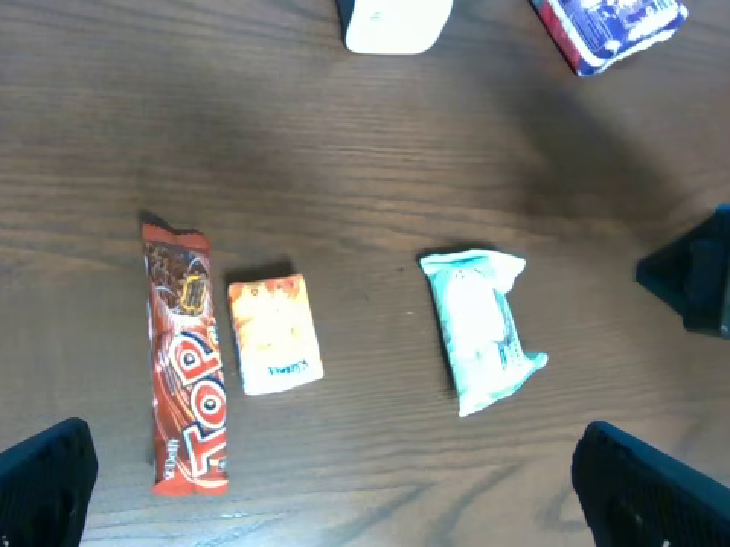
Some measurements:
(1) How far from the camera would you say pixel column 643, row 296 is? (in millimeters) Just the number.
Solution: 483
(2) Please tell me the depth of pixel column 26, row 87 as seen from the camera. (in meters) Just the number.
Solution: 0.345
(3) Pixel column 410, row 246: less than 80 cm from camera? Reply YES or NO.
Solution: YES.
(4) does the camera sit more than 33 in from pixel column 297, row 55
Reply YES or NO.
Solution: NO.
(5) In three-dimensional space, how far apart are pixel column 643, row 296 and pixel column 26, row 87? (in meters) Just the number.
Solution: 0.553
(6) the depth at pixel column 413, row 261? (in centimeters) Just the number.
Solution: 41.2
